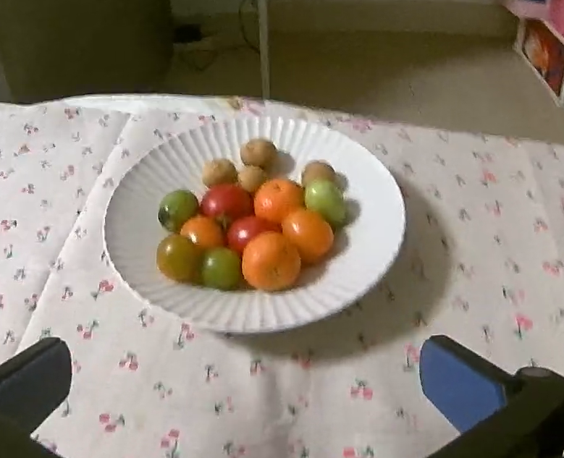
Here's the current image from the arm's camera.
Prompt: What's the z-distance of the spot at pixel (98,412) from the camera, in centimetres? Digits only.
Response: 30.9

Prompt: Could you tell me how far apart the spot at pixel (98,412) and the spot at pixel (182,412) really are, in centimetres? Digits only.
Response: 5.4

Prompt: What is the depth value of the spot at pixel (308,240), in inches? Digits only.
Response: 14.0

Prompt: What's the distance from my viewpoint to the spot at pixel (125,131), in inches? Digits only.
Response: 20.0

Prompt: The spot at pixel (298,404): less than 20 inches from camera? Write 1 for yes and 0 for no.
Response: 1

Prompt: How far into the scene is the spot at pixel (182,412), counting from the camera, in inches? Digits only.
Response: 12.2

